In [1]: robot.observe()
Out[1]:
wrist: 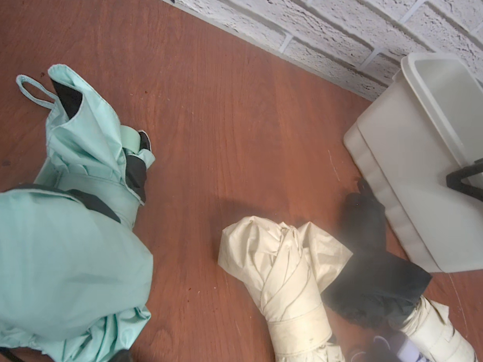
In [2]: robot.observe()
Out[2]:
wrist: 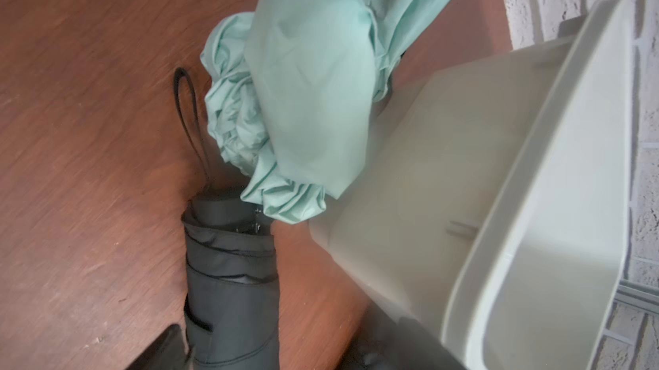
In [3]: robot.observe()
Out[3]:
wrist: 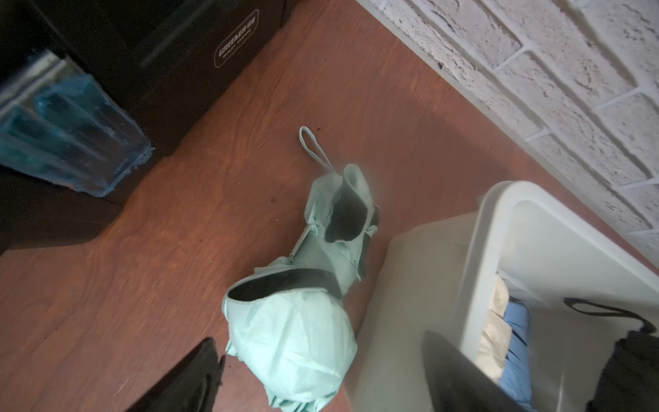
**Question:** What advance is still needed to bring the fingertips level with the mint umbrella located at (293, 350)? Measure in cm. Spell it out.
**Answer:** four centimetres

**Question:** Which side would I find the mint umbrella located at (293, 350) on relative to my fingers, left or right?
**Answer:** left

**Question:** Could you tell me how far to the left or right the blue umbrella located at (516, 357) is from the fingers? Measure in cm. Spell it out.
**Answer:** twenty-two centimetres to the right

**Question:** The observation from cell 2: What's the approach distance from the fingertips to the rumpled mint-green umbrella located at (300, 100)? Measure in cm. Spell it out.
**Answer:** six centimetres

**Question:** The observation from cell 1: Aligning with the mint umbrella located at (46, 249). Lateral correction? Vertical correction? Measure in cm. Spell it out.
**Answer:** eleven centimetres to the left, then zero centimetres up

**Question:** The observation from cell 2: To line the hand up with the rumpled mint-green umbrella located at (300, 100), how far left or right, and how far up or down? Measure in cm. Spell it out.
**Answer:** zero centimetres to the right, then six centimetres up

